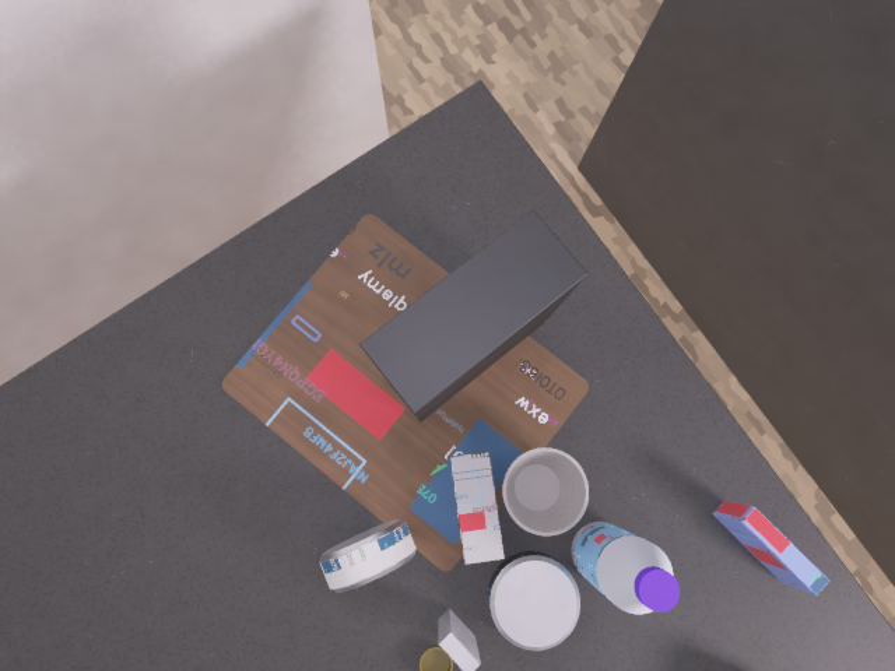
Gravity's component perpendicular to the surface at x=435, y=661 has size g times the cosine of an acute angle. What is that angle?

Approximately 0 deg

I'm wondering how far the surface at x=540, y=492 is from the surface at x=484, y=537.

Approximately 8 cm

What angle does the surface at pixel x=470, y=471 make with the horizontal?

Approximately 0 deg

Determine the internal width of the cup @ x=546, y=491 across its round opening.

Approximately 7 cm

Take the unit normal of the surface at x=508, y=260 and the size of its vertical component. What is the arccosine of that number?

Approximately 0 deg

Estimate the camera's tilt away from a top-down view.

Approximately 9 deg

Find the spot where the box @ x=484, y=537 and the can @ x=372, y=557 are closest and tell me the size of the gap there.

Approximately 4 cm

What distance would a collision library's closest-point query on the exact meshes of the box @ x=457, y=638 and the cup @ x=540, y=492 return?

Approximately 11 cm

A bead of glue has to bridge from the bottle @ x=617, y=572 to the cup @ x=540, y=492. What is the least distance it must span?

Approximately 2 cm

